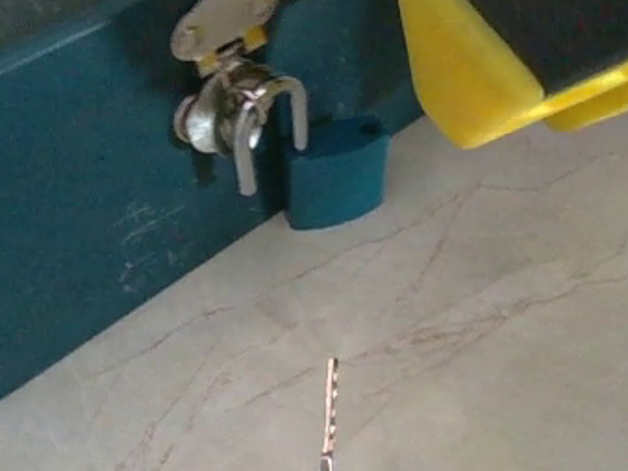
range to the spot at pixel [149, 336]	16.1 cm
farther item, the spot at pixel [113, 62] vs the spot at pixel [230, 128]	the spot at pixel [230, 128]
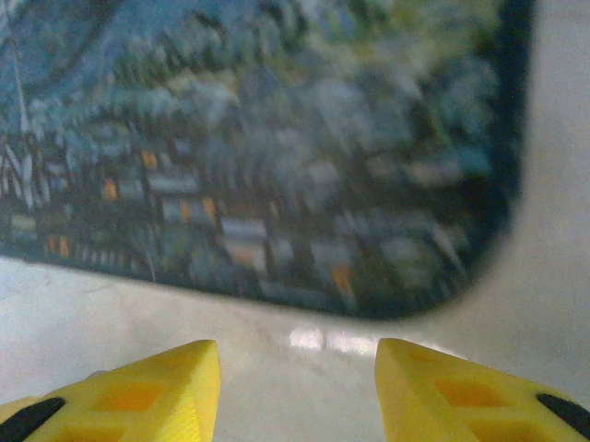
range to the spot at pixel [54, 346]	21.2 cm
farther item, the spot at pixel [536, 44] vs the spot at pixel [253, 127]	the spot at pixel [253, 127]
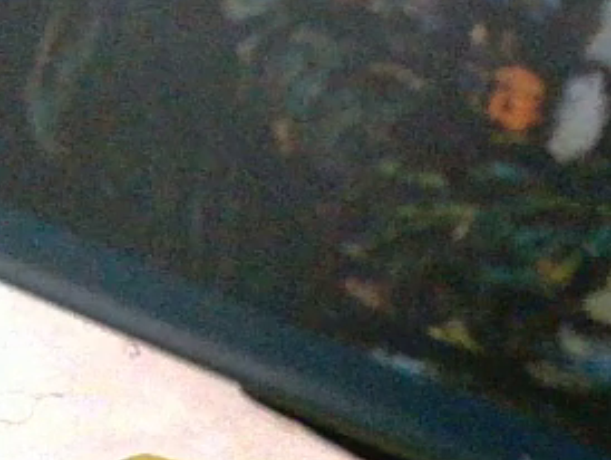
range to the spot at pixel [47, 329]	25.8 cm
farther item, the spot at pixel [286, 438] vs the spot at pixel [27, 434]	the spot at pixel [27, 434]
